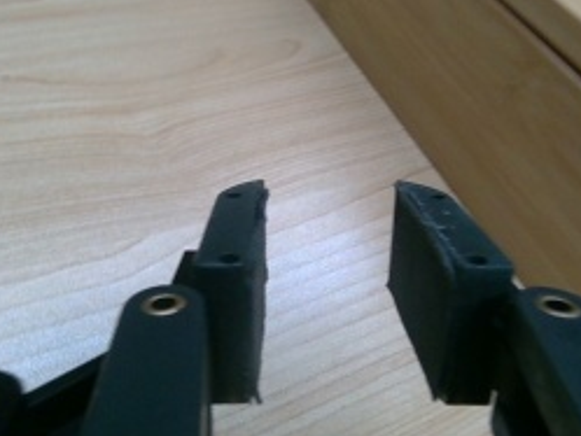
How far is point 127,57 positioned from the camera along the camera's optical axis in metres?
0.233

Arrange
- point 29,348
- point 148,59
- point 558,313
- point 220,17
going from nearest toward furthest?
point 558,313 → point 29,348 → point 148,59 → point 220,17

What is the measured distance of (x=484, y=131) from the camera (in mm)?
198

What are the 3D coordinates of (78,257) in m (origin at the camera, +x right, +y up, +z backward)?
(-0.073, -0.014, -0.172)

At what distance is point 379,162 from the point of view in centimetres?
22.6

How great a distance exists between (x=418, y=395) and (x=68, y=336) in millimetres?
114

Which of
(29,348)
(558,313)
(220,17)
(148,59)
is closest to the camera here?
(558,313)

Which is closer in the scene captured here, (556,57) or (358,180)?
(556,57)

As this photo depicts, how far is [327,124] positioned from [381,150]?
27 mm

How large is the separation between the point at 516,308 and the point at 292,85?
0.192m

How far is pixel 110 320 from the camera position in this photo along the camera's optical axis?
163mm

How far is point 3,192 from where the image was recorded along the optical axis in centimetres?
18.1

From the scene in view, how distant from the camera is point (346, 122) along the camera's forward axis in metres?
0.236

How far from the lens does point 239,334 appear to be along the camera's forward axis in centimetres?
7.7

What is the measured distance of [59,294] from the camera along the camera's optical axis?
16.4cm

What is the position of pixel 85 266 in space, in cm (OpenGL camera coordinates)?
(-7.0, -1.7, -17.1)

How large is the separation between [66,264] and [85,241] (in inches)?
0.41

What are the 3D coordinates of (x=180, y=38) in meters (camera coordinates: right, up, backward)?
(-0.055, 0.090, -0.248)

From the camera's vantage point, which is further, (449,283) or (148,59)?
(148,59)

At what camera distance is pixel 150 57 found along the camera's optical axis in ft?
0.773

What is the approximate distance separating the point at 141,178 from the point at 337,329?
0.094 metres

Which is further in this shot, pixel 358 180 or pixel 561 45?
pixel 358 180

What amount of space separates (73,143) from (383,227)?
0.422ft
